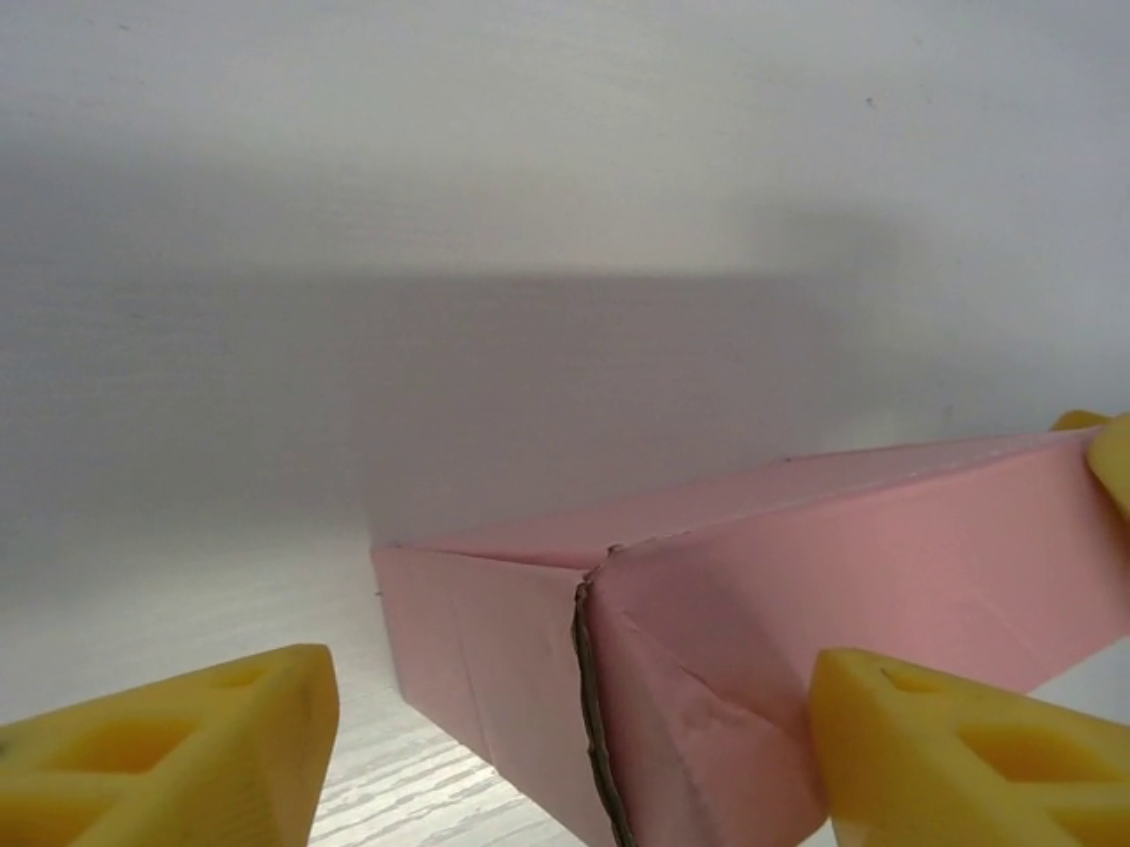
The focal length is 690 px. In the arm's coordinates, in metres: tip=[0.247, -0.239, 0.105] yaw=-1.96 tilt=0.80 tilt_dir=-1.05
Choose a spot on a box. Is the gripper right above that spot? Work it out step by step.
Box: pixel (475, 653)
Going straight down, the gripper lands at: (573, 680)
Error right in the picture ≈ -0.002 m
Error up in the picture ≈ -0.001 m
Picture right, in the arm's axes = (cos(yaw), sin(yaw)) = (cos(-1.96), sin(-1.96)) = (-0.379, -0.925)
Picture up, in the arm's axes = (-sin(yaw), cos(yaw)) = (0.925, -0.379)
Move = error right × picture right + error up × picture up = -0.002 × (-0.379, -0.925) + (-0.001) × (0.925, -0.379) = (0.000, 0.002) m
Target = tip + move = (0.247, -0.239) + (0.000, 0.002) = (0.247, -0.237) m
Distance to move = √(0.000² + 0.002²) = 0.002 m
Lined up (within 0.02 m)? 0.002 < 0.02, so yes
